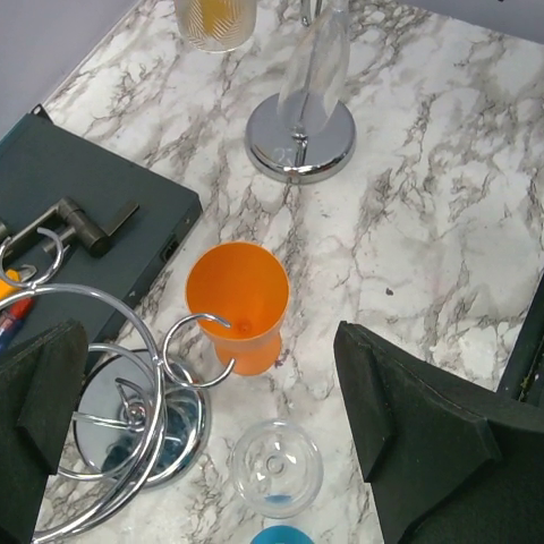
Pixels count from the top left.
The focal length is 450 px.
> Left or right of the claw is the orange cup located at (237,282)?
Right
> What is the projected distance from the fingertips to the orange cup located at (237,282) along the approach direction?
Approximately 7.1 inches
